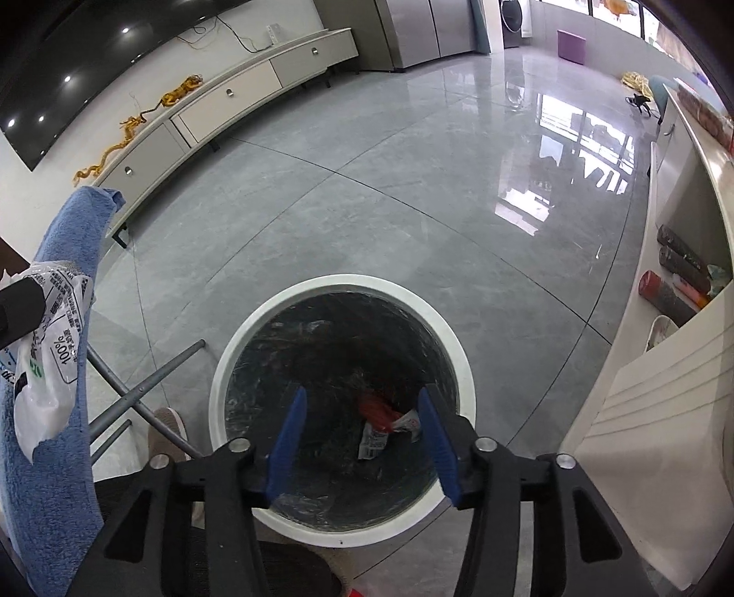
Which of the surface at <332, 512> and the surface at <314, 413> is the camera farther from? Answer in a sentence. Depth comparison of the surface at <332, 512> and the surface at <314, 413>: the farther is the surface at <314, 413>.
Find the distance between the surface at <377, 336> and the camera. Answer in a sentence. From where the picture was taken, the surface at <377, 336> is about 33.8 cm away.
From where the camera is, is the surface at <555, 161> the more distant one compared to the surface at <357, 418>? Yes
